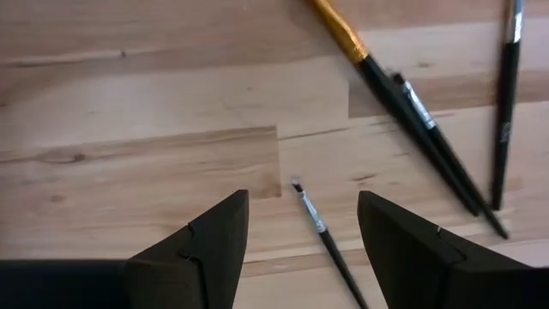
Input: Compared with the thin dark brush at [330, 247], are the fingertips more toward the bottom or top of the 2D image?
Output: top
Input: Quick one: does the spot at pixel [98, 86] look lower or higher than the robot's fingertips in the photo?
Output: higher
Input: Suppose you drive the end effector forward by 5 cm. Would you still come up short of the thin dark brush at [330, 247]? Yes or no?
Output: yes
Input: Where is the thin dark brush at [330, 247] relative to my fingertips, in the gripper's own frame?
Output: right 2.8 cm, down 7.3 cm, forward 6.8 cm
